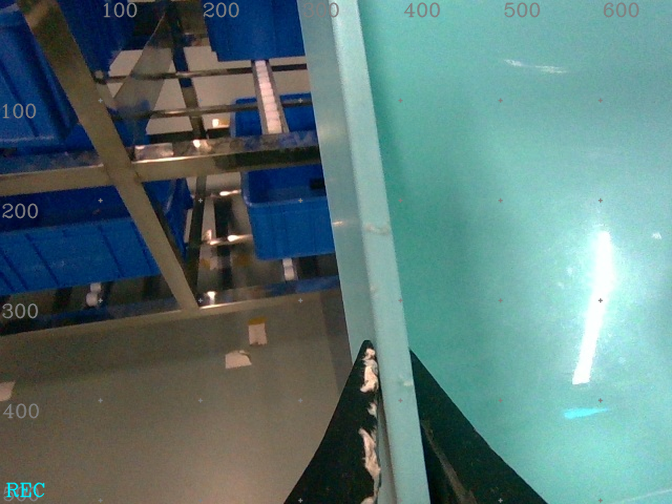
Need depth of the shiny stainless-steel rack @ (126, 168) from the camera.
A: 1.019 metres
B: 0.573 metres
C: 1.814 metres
B
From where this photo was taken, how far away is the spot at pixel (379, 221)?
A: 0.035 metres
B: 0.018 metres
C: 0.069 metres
C
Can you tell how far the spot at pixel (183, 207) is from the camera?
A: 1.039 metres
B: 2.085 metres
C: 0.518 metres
A
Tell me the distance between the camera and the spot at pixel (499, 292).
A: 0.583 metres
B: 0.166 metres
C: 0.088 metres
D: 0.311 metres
B
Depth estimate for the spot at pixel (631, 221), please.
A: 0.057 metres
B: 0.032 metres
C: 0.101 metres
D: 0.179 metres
D
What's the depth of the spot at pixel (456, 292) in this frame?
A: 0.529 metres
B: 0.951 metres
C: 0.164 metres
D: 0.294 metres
C
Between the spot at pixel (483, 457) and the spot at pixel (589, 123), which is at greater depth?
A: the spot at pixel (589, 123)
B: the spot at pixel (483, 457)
A
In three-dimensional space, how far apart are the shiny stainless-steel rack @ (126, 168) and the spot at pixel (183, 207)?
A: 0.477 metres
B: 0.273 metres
A
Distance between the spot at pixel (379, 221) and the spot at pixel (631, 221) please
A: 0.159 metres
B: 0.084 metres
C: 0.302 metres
A
